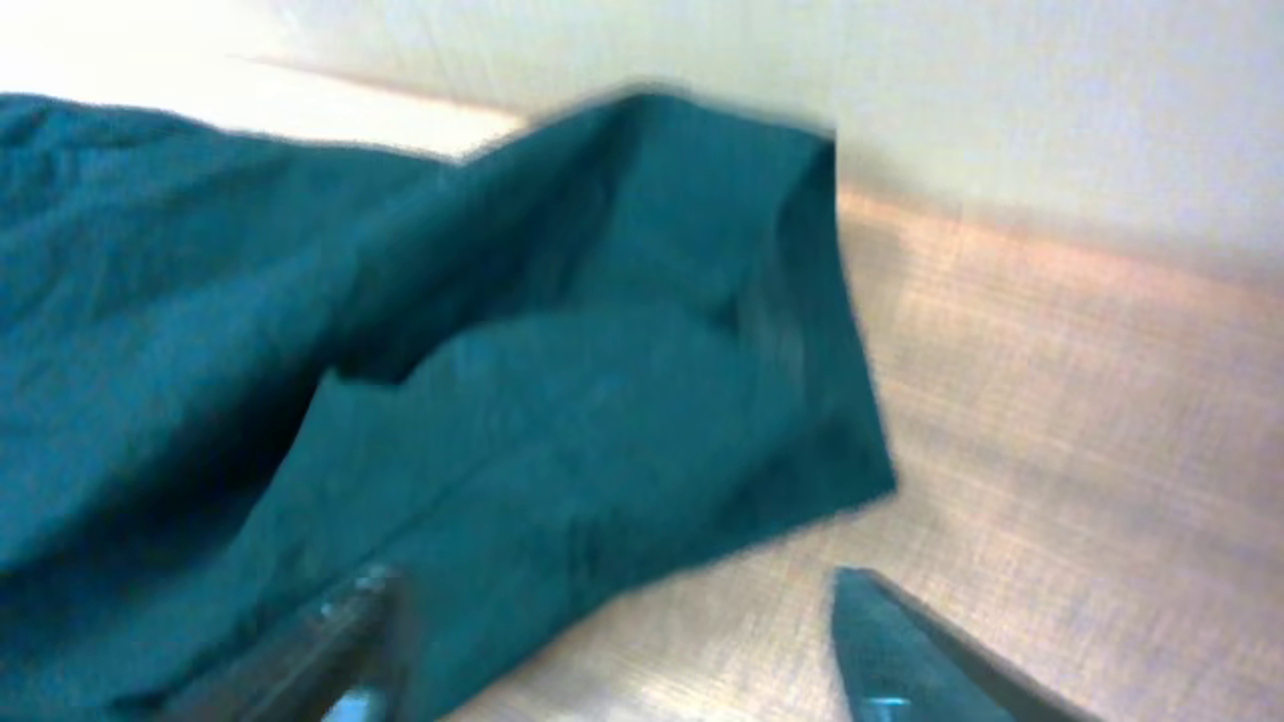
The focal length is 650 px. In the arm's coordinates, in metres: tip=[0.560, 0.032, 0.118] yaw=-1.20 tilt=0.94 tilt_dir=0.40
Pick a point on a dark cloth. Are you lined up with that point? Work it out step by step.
Dark cloth: at (488, 372)
Spot straight below the gripper: (655, 665)
Error right in the image ≈ -0.045 m
Error up in the image ≈ 0.071 m
Image right, in the arm's axes = (cos(yaw), sin(yaw)) = (cos(-1.20), sin(-1.20)) = (0.362, -0.932)
Image up, in the arm's axes = (-sin(yaw), cos(yaw)) = (0.932, 0.362)
Move = error right * image right + error up * image up = -0.045 * (0.362, -0.932) + 0.071 * (0.932, 0.362) = (0.050, 0.068) m
New position = tip + move = (0.560, 0.032) + (0.050, 0.068) = (0.610, 0.100) m
Distance to move = sqrt(0.050^2 + 0.068^2) = 0.084 m
Lined up (within 0.02 m)? 0.084 >= 0.02, so no
